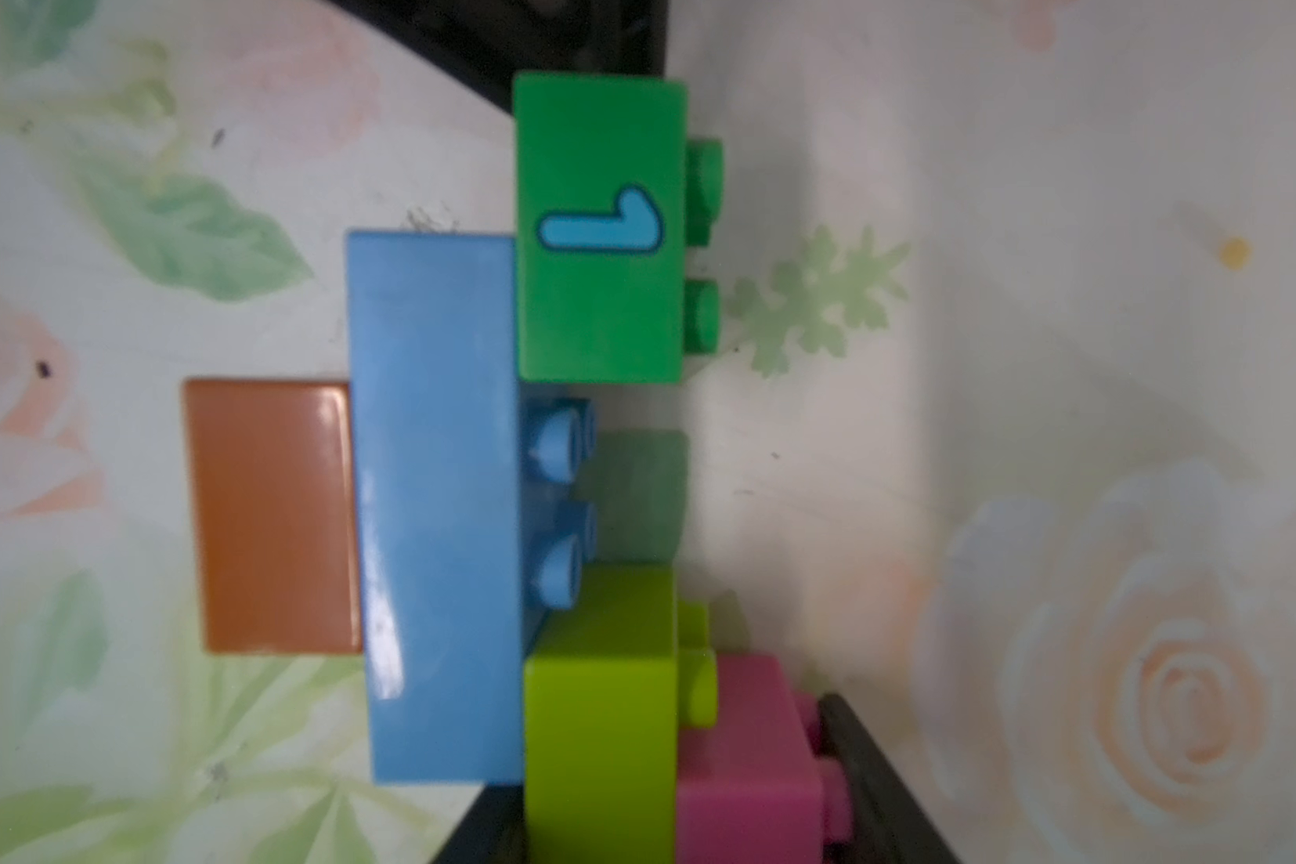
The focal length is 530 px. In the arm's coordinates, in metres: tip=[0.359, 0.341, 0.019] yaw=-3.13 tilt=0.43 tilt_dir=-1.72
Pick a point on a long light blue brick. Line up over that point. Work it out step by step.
Long light blue brick: pixel (440, 495)
Spot straight below the gripper: (693, 715)
Gap right in the image ≈ -0.035 m
Gap up in the image ≈ 0.042 m
Image right, in the arm's axes = (cos(yaw), sin(yaw)) = (cos(-3.13), sin(-3.13)) = (-1.000, -0.012)
Image up, in the arm's axes = (-sin(yaw), cos(yaw)) = (0.012, -1.000)
Move = gap right × image right + gap up × image up = -0.035 × (-1.000, -0.012) + 0.042 × (0.012, -1.000) = (0.036, -0.042) m
New position = tip + move = (0.359, 0.341) + (0.036, -0.042) = (0.395, 0.299) m
Distance to move = √(0.036² + (-0.042)²) = 0.055 m
Already lined up (within 0.02 m)? 0.055 ≥ 0.02, so no
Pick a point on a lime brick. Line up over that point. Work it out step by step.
Lime brick: pixel (602, 697)
Spot straight below the gripper: (693, 715)
Gap right in the image ≈ -0.014 m
Gap up in the image ≈ 0.016 m
Image right, in the arm's axes = (cos(yaw), sin(yaw)) = (cos(-3.13), sin(-3.13)) = (-1.000, -0.012)
Image up, in the arm's axes = (-sin(yaw), cos(yaw)) = (0.012, -1.000)
Move = gap right × image right + gap up × image up = -0.014 × (-1.000, -0.012) + 0.016 × (0.012, -1.000) = (0.014, -0.016) m
New position = tip + move = (0.359, 0.341) + (0.014, -0.016) = (0.373, 0.325) m
Distance to move = √(0.014² + (-0.016)²) = 0.021 m
Already lined up (within 0.02 m)? 0.021 ≥ 0.02, so no
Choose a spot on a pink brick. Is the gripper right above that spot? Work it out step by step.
Pink brick: pixel (751, 762)
Spot straight below the gripper: (693, 715)
Gap right in the image ≈ 0.007 m
Gap up in the image ≈ 0.006 m (measured in the arm's xy plane; from this camera angle, the point appears below the landing spot)
Image right, in the arm's axes = (cos(yaw), sin(yaw)) = (cos(-3.13), sin(-3.13)) = (-1.000, -0.012)
Image up, in the arm's axes = (-sin(yaw), cos(yaw)) = (0.012, -1.000)
Move = gap right × image right + gap up × image up = 0.007 × (-1.000, -0.012) + 0.006 × (0.012, -1.000) = (-0.007, -0.006) m
New position = tip + move = (0.359, 0.341) + (-0.007, -0.006) = (0.352, 0.335) m
Distance to move = √((-0.007)² + (-0.006)²) = 0.009 m
Lined up (within 0.02 m)? 0.009 < 0.02, so yes
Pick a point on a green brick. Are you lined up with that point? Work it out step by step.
Green brick: pixel (602, 224)
Spot straight below the gripper: (693, 715)
Gap right in the image ≈ -0.014 m
Gap up in the image ≈ 0.074 m
Image right, in the arm's axes = (cos(yaw), sin(yaw)) = (cos(-3.13), sin(-3.13)) = (-1.000, -0.012)
Image up, in the arm's axes = (-sin(yaw), cos(yaw)) = (0.012, -1.000)
Move = gap right × image right + gap up × image up = -0.014 × (-1.000, -0.012) + 0.074 × (0.012, -1.000) = (0.015, -0.074) m
New position = tip + move = (0.359, 0.341) + (0.015, -0.074) = (0.374, 0.267) m
Distance to move = √(0.015² + (-0.074)²) = 0.076 m
Lined up (within 0.02 m)? 0.076 ≥ 0.02, so no
